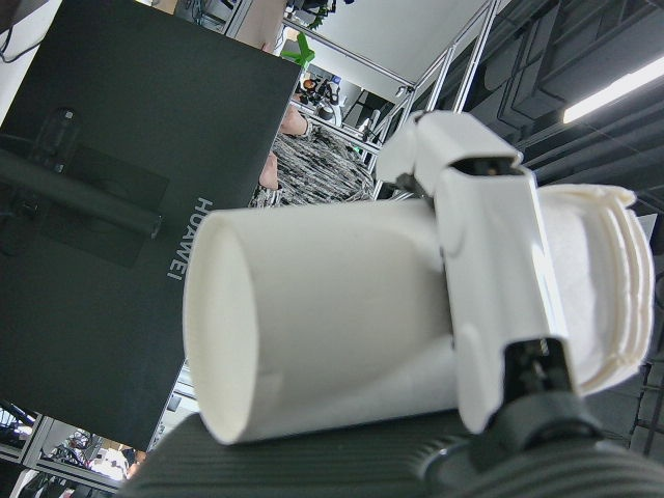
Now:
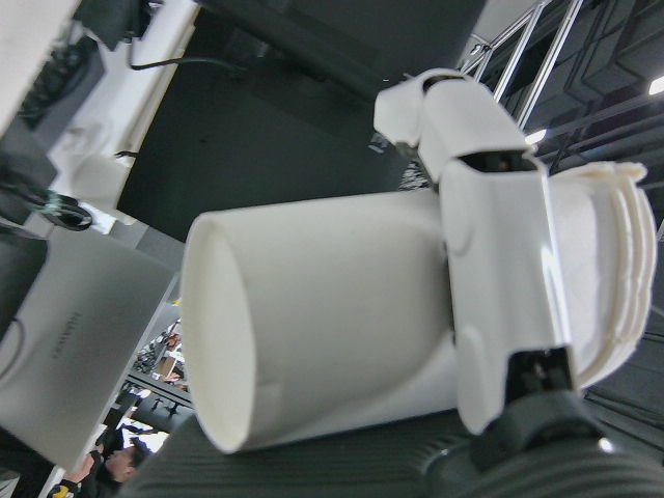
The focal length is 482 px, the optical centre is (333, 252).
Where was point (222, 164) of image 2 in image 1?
[16, 308]
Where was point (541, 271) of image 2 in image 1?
moved
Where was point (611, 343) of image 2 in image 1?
moved
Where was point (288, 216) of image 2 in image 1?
moved
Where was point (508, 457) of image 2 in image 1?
on the gripper
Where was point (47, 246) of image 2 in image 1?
out of view
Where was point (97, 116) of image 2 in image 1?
out of view
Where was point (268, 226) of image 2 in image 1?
moved
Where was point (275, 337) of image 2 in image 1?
moved
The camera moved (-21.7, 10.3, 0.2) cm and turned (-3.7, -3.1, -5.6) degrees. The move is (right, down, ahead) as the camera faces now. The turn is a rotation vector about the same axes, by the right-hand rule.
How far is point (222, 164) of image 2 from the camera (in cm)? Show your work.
Same point in image 1: (16, 308)
Lens distortion: small
With the camera's turn undone = (16, 308) rotated by (3.7, 3.1, 5.6) degrees = (51, 247)
Parallax in x = 51 - 222 = -171 px
Pixels from centre = 51 - 333 = -282 px
Depth = (focal length · move right - pixels from centre · move ahead) / parallax = (482 · (-21.7) - (-282) · 0.2) / (-171) = (-10459.4 - (-56.4)) / (-171) = -10403 / (-171) = 60.8 cm
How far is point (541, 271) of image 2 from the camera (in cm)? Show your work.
Same point in image 1: it moved, so can't triangulate
Depth ≈ 8.4 cm
